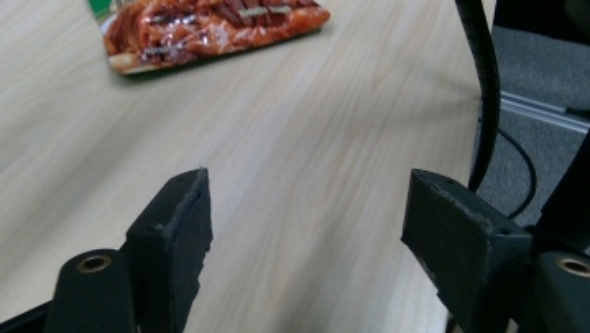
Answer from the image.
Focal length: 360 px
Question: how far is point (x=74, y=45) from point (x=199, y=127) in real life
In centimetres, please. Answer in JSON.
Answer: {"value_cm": 12.8}

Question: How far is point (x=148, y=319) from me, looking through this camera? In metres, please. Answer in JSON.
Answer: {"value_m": 0.071}

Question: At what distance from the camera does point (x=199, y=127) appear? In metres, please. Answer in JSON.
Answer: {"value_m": 0.209}

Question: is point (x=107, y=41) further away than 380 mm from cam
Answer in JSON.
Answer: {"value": false}

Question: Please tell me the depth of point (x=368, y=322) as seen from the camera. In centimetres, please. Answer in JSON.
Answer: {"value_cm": 14.9}

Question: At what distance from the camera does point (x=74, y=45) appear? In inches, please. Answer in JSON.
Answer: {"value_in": 9.8}

